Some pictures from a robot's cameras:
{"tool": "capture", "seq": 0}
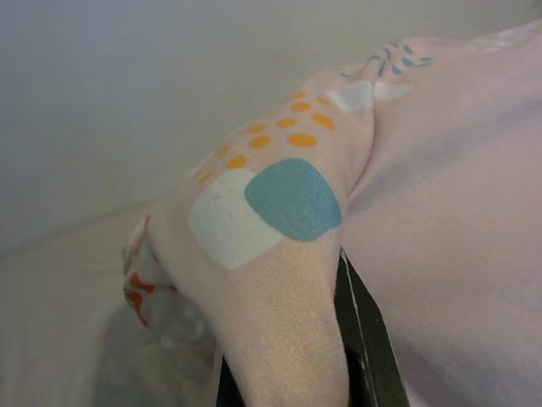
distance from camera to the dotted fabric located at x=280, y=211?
The camera is 7.7 centimetres from the dotted fabric located at x=280, y=211.
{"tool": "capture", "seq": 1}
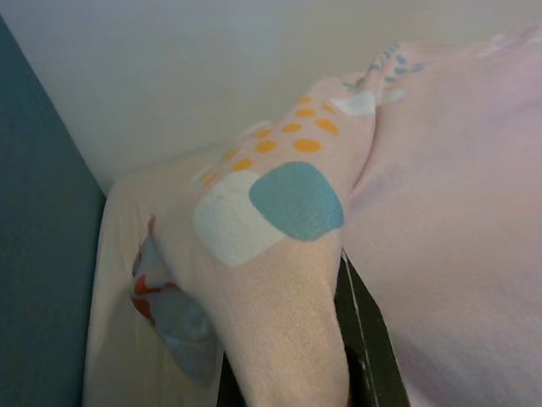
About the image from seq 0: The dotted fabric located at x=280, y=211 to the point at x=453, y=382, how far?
I get 5.7 centimetres.
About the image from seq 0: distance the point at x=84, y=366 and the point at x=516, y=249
My estimate is 56.2 centimetres.
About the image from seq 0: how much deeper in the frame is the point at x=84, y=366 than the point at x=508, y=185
Just about 38.5 centimetres.
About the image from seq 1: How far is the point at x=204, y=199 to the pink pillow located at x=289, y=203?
Around 1.9 centimetres, point to point.
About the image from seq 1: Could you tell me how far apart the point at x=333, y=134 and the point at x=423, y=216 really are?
Close to 3.8 centimetres.
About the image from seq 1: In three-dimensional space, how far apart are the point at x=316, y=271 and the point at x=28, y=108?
Best guess: 70.9 centimetres.
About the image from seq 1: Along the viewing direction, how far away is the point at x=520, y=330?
I'd say 7.6 centimetres.
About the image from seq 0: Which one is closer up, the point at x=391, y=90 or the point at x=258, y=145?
The point at x=258, y=145 is nearer.
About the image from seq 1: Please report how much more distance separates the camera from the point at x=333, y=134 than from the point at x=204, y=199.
It's 2.6 centimetres farther away.
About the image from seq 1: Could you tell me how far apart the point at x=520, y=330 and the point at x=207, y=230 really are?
About 7.1 centimetres apart.
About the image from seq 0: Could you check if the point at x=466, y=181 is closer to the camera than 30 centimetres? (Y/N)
Y
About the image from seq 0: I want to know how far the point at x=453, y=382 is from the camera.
8.1 centimetres from the camera.
